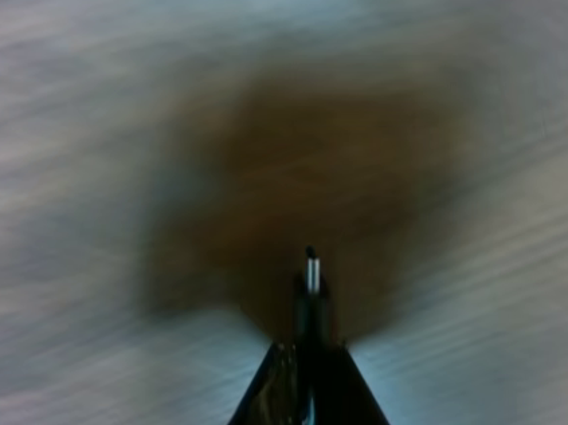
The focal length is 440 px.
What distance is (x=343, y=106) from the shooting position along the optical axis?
0.086m

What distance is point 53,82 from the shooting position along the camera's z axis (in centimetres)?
8.9

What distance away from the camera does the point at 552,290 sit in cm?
9.4

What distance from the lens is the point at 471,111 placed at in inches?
3.31

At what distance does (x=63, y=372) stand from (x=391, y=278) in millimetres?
81

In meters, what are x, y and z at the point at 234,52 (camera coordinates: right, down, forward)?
(-0.009, -0.031, 0.084)

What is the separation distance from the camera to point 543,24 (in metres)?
0.078

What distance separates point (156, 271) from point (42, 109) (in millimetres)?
40

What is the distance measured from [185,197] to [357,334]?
0.162 ft

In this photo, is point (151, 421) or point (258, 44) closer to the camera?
point (258, 44)

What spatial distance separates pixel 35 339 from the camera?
106mm

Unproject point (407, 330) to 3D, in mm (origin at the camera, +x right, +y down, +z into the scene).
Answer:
(29, 27, 99)

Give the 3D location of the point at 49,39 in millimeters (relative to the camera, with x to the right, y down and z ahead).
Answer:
(-45, -33, 86)

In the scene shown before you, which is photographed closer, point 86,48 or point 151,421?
point 86,48

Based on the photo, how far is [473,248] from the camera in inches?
3.63

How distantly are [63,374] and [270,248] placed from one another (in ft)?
0.196

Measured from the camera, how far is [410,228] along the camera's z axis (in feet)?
0.302

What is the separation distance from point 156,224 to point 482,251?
0.233 feet

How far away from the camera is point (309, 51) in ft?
0.273

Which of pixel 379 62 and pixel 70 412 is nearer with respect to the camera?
pixel 379 62

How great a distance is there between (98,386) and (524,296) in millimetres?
103
